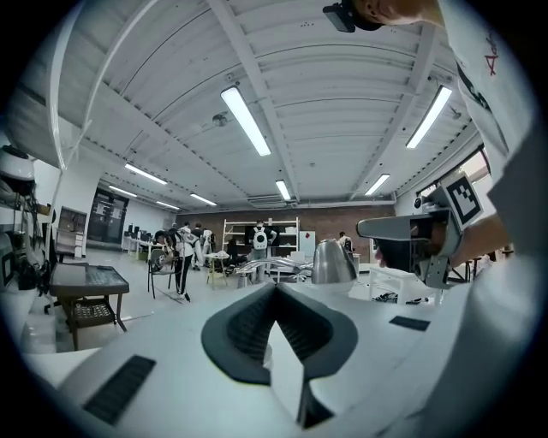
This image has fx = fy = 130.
Please identify which of point <298, 114> and point <165, 139> is nearest the camera. Point <298, 114>
Kindly provide the distance between point <276, 223> and point <298, 114>. Approximately 3.58 m
depth of point <245, 136> Approximately 2.07 m
the camera and point <157, 157> more than 5.9 m apart? Write 1 for yes and 0 for no. 0
Do you think point <175, 245> or point <276, 223> is closer to the camera? Point <175, 245>
